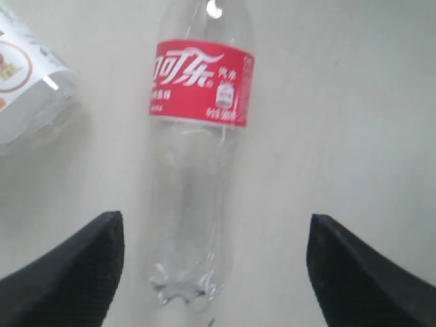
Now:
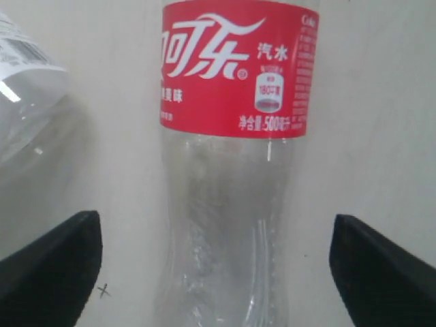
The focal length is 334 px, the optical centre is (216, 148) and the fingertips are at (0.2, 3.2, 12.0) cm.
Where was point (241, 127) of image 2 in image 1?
[207, 116]
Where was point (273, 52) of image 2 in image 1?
[228, 73]
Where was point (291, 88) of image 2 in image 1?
[237, 95]
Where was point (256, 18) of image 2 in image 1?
[218, 54]
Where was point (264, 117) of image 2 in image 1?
[221, 110]
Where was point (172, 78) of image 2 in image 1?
[163, 85]
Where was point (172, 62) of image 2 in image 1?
[164, 75]
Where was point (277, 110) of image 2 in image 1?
[229, 107]
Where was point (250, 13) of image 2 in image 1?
[215, 51]
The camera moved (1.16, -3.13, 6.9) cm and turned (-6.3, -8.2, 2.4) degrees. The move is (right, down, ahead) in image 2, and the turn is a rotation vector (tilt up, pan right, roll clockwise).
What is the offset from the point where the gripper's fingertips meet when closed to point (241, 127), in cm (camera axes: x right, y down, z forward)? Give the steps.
Match in image 1: (207, 116)
Lens distortion: small
Corrected for the turn = (207, 116) rotated by (6.3, 8.2, -2.4) degrees = (253, 77)
Disparity in y = 77 - 127 = -50 px
Pixels from centre = 77 - 148 = -71 px
Depth = (focal length * move down - pixels from centre * move ahead) / disparity = (334 * (-3.13) - (-71) * 6.9) / (-50) = (-1045.42 - (-489.9)) / (-50) = -555.52 / (-50) = 11.1 cm
Right of the camera = (x - centre x) * depth / focal length = (241 - 216) * 11.1 / 334 = 0.8 cm
Down from the camera = (y - centre y) * depth / focal length = (127 - 148) * 11.1 / 334 = -0.7 cm
Offset = (right, down, depth) - fingertips = (0.8, -0.7, 11.1) - (0.2, 3.2, 12.0) = (0.6, -3.9, -0.9) cm
Between the fingers? no
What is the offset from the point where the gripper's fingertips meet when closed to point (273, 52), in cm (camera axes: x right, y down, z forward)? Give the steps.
Match in image 1: (228, 73)
Lens distortion: small
Corrected for the turn = (228, 73) rotated by (6.3, 8.2, -2.4) degrees = (274, 30)
Disparity in y = 30 - 52 = -22 px
Pixels from centre = 30 - 148 = -118 px
Depth = (focal length * move down - pixels from centre * move ahead) / disparity = (334 * (-3.13) - (-118) * 6.9) / (-22) = (-1045.42 - (-814.2)) / (-22) = -231.22 / (-22) = 10.5 cm
Right of the camera = (x - centre x) * depth / focal length = (273 - 216) * 10.5 / 334 = 1.8 cm
Down from the camera = (y - centre y) * depth / focal length = (52 - 148) * 10.5 / 334 = -3.0 cm
Offset = (right, down, depth) - fingertips = (1.8, -3.0, 10.5) - (0.2, 3.2, 12.0) = (1.6, -6.2, -1.5) cm
Between the fingers? no
